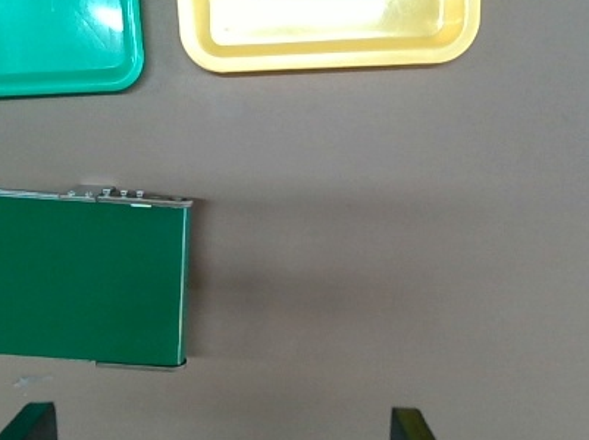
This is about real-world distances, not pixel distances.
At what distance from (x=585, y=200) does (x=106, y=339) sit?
0.476 metres

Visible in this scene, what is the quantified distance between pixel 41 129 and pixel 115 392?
282 mm

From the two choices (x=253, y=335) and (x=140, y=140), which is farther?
(x=253, y=335)

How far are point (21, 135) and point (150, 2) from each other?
0.178 metres

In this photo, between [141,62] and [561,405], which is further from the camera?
[561,405]

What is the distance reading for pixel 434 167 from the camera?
1.817 feet

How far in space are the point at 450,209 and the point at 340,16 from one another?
8.33 inches

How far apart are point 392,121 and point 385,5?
0.105m

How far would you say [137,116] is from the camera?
1.748 ft

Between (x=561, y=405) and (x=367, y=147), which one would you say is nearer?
(x=367, y=147)

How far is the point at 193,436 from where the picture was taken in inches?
23.96

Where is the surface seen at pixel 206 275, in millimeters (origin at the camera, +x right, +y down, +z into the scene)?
(-89, 55, 569)

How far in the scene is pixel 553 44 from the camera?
20.96 inches

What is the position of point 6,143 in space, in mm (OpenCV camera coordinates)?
(-279, -75, 534)

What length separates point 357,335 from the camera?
0.589 meters

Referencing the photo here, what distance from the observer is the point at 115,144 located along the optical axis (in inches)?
21.17

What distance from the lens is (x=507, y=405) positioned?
2.009 feet

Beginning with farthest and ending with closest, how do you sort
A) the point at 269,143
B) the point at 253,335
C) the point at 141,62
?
the point at 253,335
the point at 269,143
the point at 141,62

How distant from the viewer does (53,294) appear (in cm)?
49.8

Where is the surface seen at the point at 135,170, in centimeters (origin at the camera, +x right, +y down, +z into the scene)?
(-15.4, -4.8, 54.4)

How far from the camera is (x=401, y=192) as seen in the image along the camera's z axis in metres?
0.558

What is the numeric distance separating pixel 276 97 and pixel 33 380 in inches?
15.38

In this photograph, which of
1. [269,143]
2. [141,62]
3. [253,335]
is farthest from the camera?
[253,335]
